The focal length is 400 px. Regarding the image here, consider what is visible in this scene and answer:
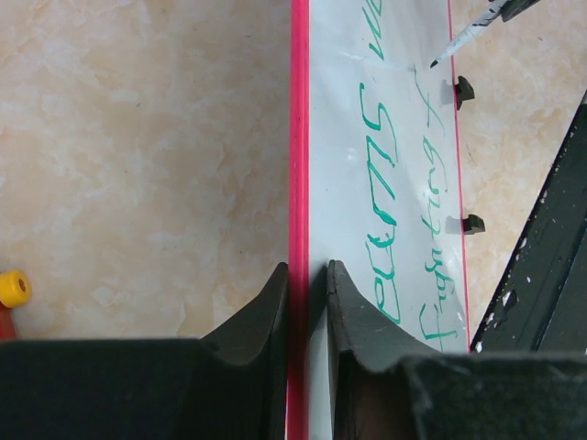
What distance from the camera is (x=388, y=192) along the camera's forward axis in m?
0.209

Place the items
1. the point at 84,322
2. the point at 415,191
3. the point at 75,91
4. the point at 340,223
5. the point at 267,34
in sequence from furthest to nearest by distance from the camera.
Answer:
the point at 267,34, the point at 75,91, the point at 84,322, the point at 415,191, the point at 340,223

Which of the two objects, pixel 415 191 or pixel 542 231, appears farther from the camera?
pixel 542 231

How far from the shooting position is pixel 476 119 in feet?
1.437

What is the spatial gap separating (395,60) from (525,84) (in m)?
0.315

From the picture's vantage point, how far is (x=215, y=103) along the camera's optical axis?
38.1 cm

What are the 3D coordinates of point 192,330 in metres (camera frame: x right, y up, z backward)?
(-0.086, -0.095, -0.343)

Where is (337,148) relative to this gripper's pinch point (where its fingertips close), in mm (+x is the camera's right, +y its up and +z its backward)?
(12, 48, -12)

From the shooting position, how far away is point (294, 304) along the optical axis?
126 mm

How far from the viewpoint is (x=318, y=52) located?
153 mm

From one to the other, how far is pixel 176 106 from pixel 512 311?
395 millimetres

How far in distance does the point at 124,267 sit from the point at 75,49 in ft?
0.666

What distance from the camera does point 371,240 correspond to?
18.3 cm

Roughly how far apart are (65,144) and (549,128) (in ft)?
1.694

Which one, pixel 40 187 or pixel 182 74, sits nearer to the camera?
pixel 40 187

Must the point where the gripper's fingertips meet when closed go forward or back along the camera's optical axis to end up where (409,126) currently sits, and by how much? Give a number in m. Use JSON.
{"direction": "forward", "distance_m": 0.106}

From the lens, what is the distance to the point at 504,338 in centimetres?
39.7

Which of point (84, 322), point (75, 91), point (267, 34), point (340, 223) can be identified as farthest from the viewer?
point (267, 34)

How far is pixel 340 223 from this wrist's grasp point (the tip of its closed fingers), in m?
0.023

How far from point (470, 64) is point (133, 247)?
412 millimetres

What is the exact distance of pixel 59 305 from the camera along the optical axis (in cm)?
32.7

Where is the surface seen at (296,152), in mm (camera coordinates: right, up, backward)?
(1, 23, -138)

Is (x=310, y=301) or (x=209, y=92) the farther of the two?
(x=209, y=92)

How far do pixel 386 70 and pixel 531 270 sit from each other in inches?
12.39

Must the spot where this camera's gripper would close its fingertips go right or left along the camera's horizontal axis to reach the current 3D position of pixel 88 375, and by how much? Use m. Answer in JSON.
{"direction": "left", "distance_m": 0.024}

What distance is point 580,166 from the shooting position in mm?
452

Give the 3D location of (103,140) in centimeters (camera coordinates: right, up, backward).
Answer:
(-16.7, 7.0, -35.5)
